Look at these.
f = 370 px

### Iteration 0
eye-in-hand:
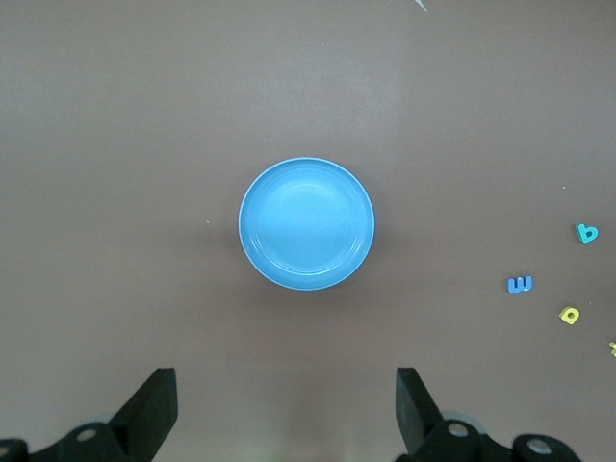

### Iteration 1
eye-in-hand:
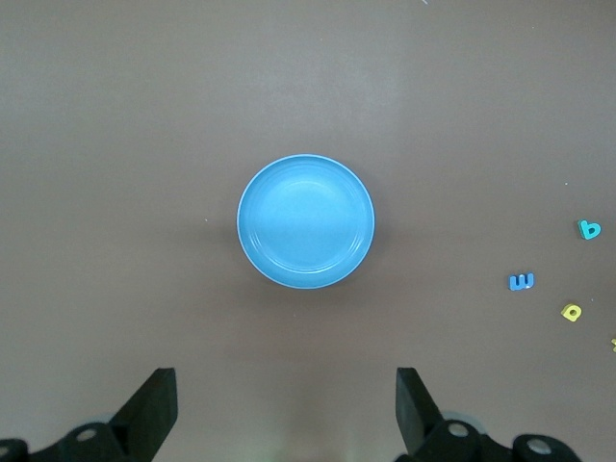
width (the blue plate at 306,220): 20 centimetres
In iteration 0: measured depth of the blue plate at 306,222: 56 centimetres
